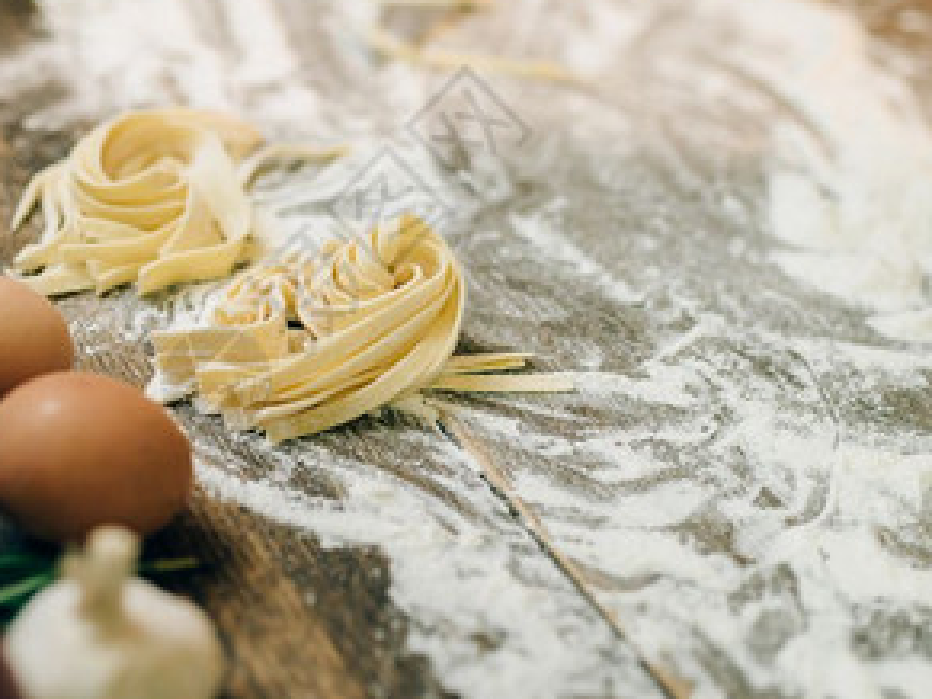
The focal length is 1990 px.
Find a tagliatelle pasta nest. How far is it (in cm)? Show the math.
Location: (337, 338)
Endpoints: (158, 363), (568, 376)
Size in pixels = √((568 - 158)² + (376 - 363)²) = 410 px
Actual size ≈ 10.9 cm
Depth = focal length × actual size / size in pixels = 1990 × 10.9 / 410 = 52.9 cm
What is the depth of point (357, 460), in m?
0.51
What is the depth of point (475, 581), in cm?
48.2
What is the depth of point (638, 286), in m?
0.58
